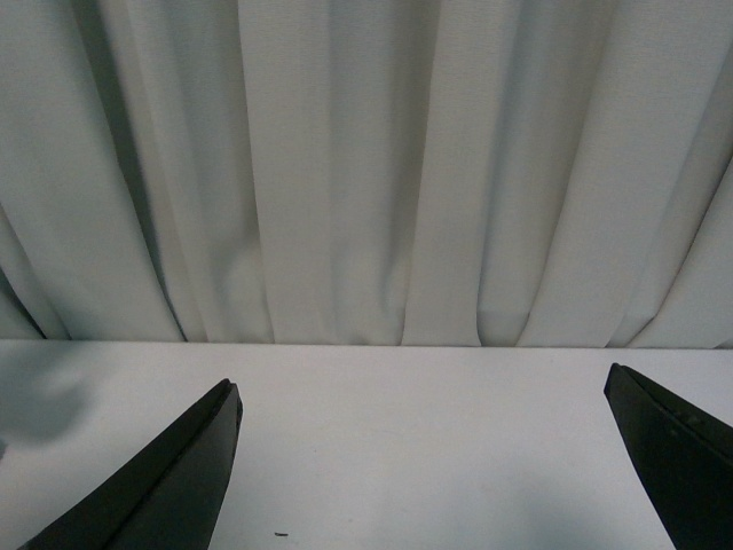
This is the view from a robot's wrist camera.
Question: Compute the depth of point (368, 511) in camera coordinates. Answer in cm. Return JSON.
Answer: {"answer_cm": 35.0}

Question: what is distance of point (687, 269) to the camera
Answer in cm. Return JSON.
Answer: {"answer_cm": 42.9}

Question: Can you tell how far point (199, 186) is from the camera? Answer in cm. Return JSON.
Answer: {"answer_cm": 40.2}

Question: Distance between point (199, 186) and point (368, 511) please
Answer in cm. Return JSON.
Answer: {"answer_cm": 30.5}

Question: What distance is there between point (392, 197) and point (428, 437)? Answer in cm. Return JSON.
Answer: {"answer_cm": 21.7}

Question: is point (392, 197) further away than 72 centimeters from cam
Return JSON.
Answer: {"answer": false}

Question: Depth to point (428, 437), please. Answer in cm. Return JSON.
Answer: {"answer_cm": 41.0}

